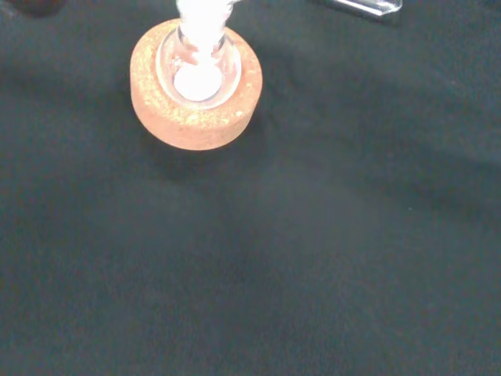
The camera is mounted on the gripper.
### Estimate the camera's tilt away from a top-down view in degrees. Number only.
25

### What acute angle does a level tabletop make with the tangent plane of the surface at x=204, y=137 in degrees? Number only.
89

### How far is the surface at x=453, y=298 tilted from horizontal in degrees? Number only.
0

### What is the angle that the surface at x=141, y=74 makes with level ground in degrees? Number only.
12

